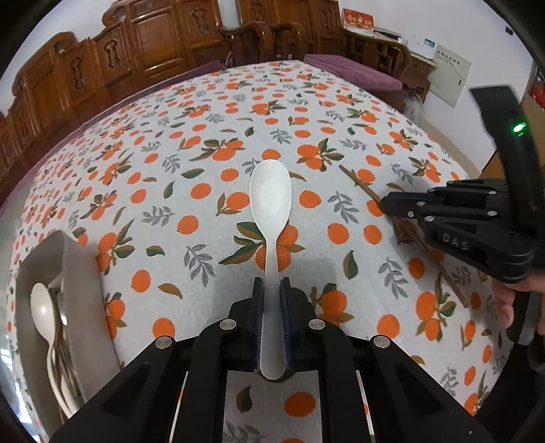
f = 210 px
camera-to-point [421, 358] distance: 11.5 cm
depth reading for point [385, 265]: 15.9 cm
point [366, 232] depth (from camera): 17.5 cm
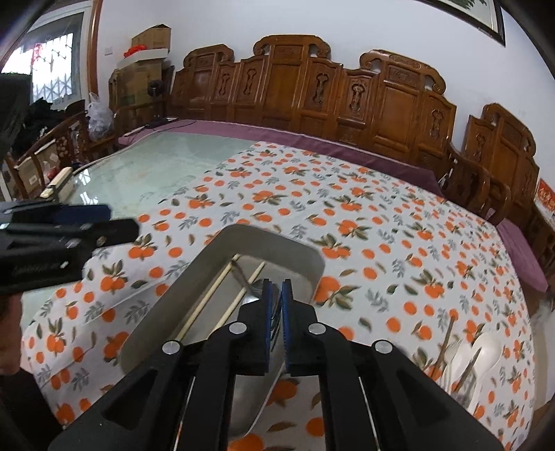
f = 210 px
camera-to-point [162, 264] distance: 26.1 cm
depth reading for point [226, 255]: 26.4 cm
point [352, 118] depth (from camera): 102.5 cm
